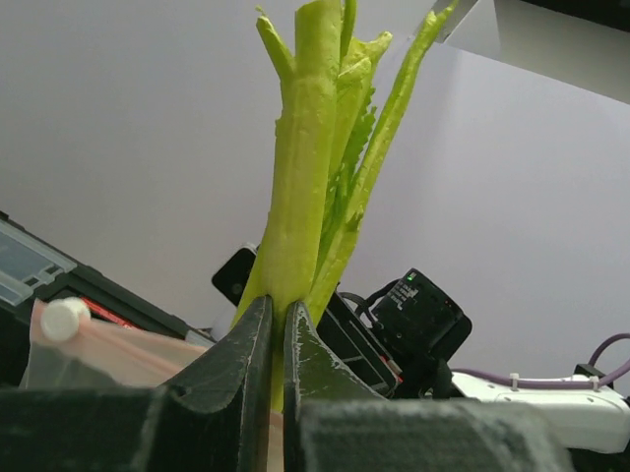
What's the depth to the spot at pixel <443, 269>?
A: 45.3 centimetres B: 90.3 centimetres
B

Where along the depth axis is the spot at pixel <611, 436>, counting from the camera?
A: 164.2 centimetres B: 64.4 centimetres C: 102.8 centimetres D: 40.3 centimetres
D

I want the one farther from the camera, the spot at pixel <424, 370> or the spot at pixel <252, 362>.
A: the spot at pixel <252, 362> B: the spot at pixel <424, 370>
B

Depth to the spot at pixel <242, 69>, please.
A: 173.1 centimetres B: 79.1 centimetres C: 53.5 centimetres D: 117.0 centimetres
B

